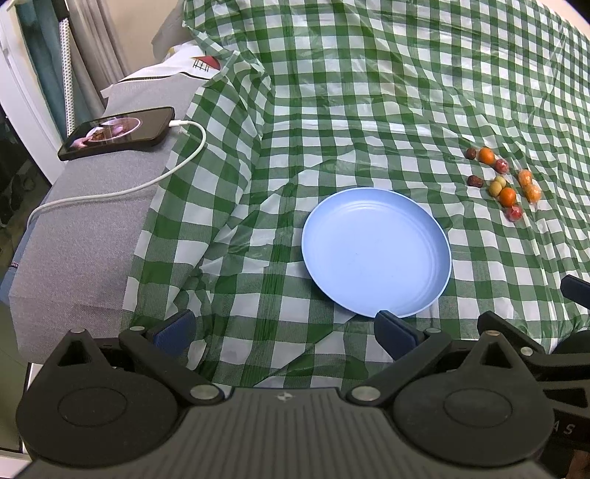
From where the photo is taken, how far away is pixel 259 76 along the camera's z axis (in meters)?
0.482

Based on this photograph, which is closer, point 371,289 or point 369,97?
point 371,289

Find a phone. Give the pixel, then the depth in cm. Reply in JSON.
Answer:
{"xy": [118, 133], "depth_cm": 26.8}

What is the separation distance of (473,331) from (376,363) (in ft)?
0.444

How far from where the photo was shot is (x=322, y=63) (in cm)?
50.5

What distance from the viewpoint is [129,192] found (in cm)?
23.1

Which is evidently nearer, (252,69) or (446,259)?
(446,259)

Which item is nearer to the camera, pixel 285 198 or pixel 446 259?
pixel 446 259

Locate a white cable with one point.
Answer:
[122, 190]

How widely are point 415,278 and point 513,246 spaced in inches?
8.22

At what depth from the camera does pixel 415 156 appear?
45.7 centimetres

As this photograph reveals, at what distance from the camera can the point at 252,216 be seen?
38.2cm

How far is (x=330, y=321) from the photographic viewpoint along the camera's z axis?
0.300 meters

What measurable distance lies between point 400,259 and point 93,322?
0.348 metres

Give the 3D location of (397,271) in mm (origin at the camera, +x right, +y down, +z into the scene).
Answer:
(142, 33, 330)

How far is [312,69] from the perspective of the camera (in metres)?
0.513

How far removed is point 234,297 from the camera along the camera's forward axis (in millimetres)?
323

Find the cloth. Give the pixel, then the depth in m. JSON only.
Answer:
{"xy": [369, 92], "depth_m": 0.524}

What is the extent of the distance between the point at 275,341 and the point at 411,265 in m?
0.197

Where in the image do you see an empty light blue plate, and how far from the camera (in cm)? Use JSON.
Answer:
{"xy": [376, 251], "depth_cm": 35.1}

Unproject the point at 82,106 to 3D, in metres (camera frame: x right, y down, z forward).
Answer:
(-0.585, -0.399, 0.547)
